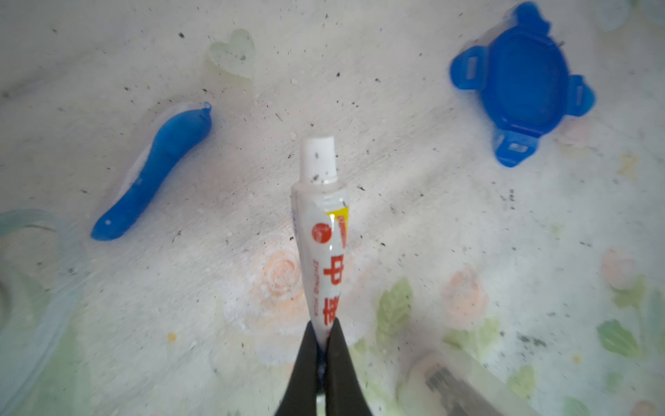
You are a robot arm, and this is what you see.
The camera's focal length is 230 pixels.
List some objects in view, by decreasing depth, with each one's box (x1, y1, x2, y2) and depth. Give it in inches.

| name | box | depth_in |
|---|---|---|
| blue plastic handle | [566, 75, 595, 116] | 7.9 |
| blue plastic lid | [450, 2, 595, 167] | 7.6 |
| blue plastic handle | [493, 129, 539, 167] | 7.6 |
| blue plastic handle | [450, 46, 488, 90] | 7.4 |
| blue plastic handle | [91, 103, 212, 241] | 6.0 |

